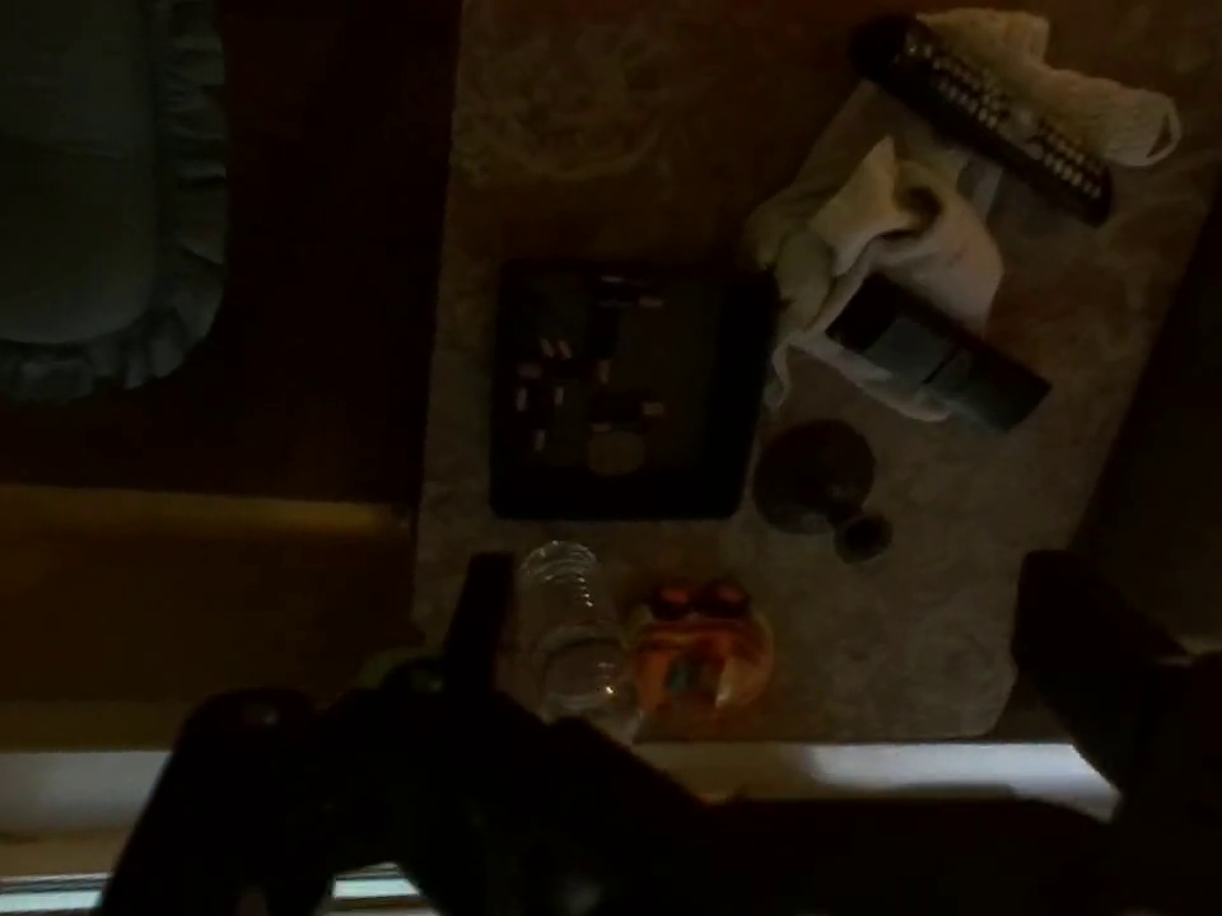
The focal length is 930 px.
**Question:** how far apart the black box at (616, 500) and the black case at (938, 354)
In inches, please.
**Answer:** 9.3

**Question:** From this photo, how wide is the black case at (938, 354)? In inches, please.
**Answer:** 2.0

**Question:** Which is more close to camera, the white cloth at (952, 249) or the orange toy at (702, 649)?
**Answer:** white cloth

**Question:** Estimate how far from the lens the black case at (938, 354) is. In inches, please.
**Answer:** 24.6

